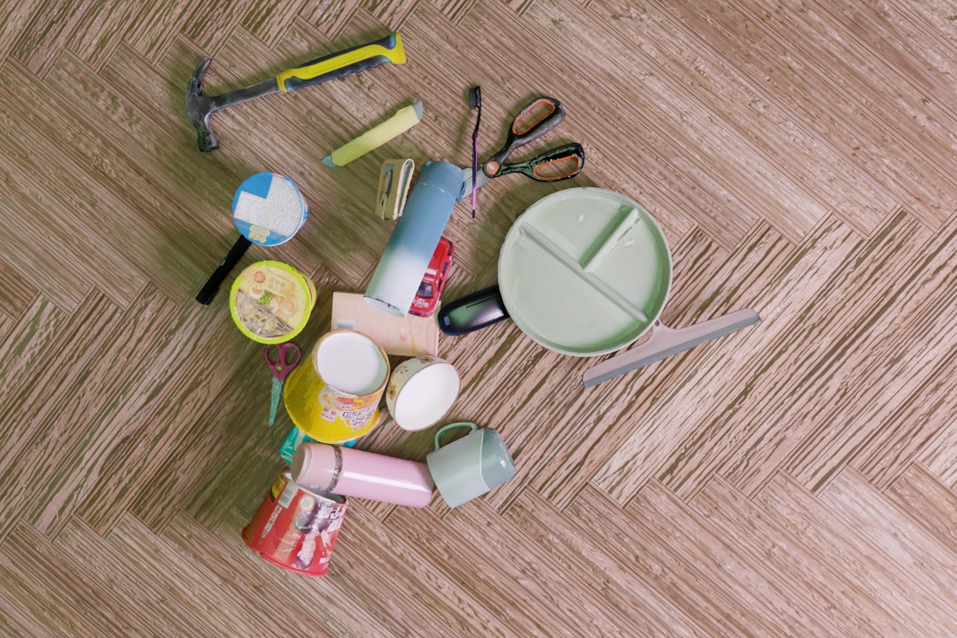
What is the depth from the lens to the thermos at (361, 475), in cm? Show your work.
Edges: (292, 461), (434, 489)
Actual size parallel to the image plane ≈ 20.4 cm
Apparent size = √((434 - 292)² + (489 - 461)²) = 145 px
Focal length ≈ 810 px
Distance from the camera = focal length × actual size / apparent size = 810 × 20.4 / 145 = 114.0 cm
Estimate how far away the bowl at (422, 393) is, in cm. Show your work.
Edges: (422, 355), (422, 430)
Actual size parallel to the image plane ≈ 10.6 cm
Apparent size = 430 - 355 = 75 px
Distance from the camera = focal length × actual size / apparent size = 810 × 10.6 / 75 = 114.5 cm
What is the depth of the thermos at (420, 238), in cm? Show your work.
Edges: (450, 163), (384, 309)
Actual size parallel to the image plane ≈ 21.8 cm
Apparent size = √((450 - 384)² + (309 - 163)²) = 160 px
Distance from the camera = focal length × actual size / apparent size = 810 × 21.8 / 160 = 110.4 cm
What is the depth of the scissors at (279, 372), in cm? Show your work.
Edges: (267, 345), (272, 425)
Actual size parallel to the image plane ≈ 12.0 cm
Apparent size = √((272 - 267)² + (425 - 345)²) = 80 px
Distance from the camera = focal length × actual size / apparent size = 810 × 12.0 / 80 = 121.5 cm
